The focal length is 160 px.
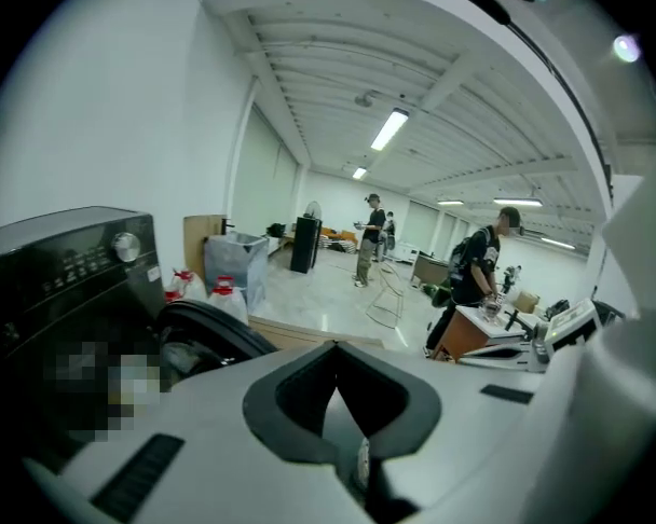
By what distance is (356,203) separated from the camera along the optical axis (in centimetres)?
537.3

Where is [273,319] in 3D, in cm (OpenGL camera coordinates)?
(-60.9, -64.4, -172.5)

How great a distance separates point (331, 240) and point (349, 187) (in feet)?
6.620

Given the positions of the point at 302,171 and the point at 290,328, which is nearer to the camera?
the point at 290,328

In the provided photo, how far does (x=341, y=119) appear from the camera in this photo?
7.643 feet

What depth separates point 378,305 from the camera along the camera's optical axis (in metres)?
2.562

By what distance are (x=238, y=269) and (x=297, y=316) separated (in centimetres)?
87.6

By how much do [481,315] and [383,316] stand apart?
139.6 cm

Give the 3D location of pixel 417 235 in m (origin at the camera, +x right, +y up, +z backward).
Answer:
(3.136, 0.936, -5.279)

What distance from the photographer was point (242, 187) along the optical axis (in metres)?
2.187

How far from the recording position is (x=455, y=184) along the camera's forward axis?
311.1 cm

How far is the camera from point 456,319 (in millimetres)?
1102

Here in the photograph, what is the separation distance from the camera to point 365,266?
3213 millimetres

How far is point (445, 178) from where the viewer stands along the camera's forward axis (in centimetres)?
345.9

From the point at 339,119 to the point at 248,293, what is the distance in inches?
123.25

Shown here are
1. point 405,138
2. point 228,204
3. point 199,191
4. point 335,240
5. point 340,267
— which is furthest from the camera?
point 335,240

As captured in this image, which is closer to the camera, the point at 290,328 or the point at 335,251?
the point at 290,328

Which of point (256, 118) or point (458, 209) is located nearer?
point (256, 118)

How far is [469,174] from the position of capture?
2618 mm

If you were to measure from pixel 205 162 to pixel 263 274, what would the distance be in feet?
4.404

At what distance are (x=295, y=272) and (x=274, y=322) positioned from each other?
1.726 meters

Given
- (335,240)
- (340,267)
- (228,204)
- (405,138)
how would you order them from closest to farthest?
1. (228,204)
2. (405,138)
3. (340,267)
4. (335,240)

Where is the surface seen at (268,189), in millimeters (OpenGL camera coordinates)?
(-1266, 1532, -3170)
